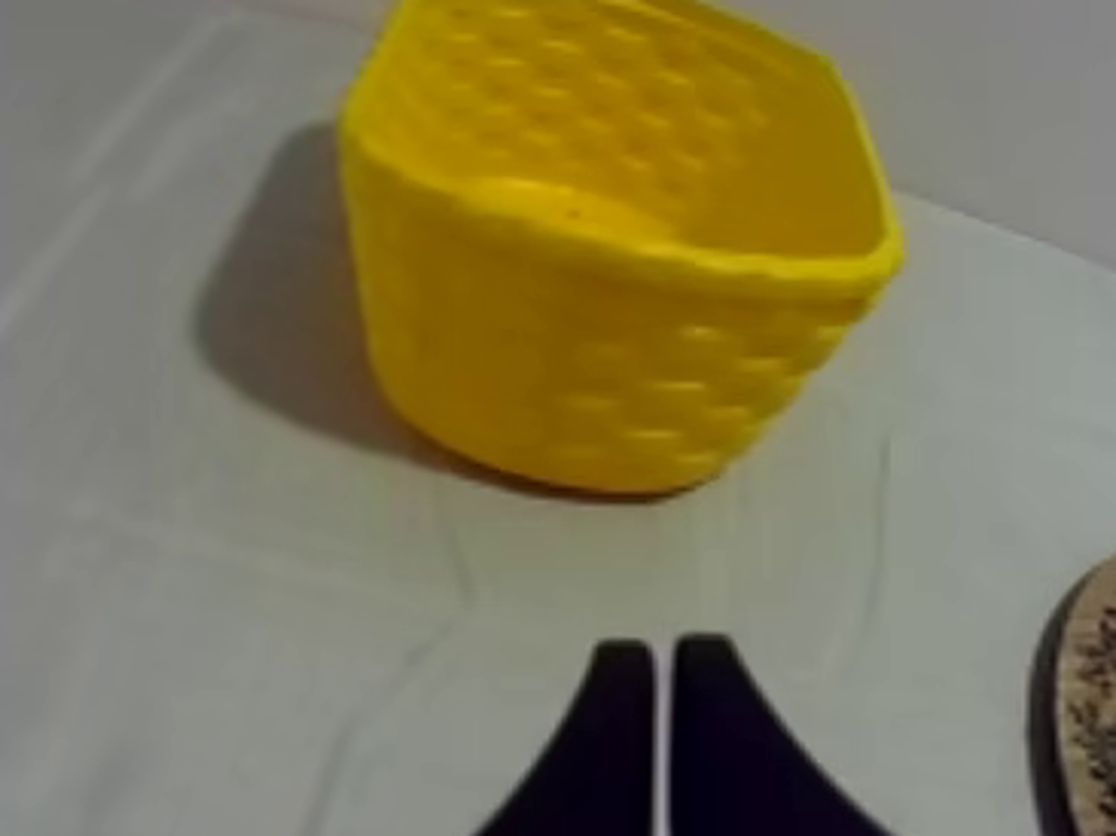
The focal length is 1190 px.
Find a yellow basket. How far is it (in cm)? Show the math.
Location: (571, 318)
Endpoints: (339, 129), (841, 336)
Span in pixels = √((841 − 339)² + (336 − 129)²) = 543 px
Actual span ≈ 17.7 cm
Distance from the camera = focal length × actual span ÷ span in pixels = 1190 × 17.7 ÷ 543 = 38.8 cm
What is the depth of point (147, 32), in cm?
62.2
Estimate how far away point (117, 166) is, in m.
0.515
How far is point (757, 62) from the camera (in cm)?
52.5
